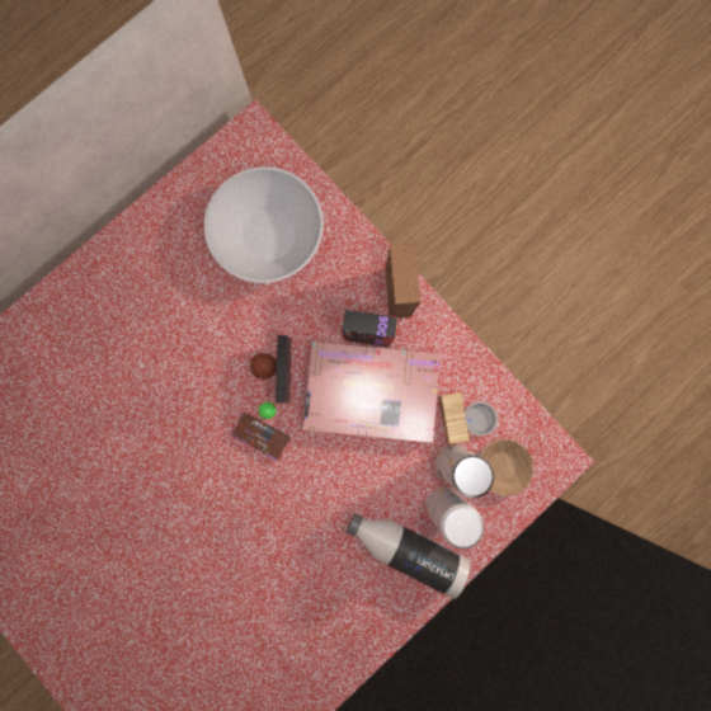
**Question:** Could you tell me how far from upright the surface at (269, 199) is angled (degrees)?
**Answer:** 50

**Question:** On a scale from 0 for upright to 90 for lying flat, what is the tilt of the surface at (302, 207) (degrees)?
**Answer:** 45

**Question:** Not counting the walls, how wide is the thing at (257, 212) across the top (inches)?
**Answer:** 7

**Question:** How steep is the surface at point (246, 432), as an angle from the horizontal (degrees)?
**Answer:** 0

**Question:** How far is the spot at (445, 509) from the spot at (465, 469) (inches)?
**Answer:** 2

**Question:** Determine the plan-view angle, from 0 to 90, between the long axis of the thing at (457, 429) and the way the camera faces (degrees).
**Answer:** 8

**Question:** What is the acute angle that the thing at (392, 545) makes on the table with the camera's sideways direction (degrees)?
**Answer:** 26

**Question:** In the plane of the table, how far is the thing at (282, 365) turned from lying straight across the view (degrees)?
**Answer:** 89

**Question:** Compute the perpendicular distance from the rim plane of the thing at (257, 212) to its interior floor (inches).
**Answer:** 2

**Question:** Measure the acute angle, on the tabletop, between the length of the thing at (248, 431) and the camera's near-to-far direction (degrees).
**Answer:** 61

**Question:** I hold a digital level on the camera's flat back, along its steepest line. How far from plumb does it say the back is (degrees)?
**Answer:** 85

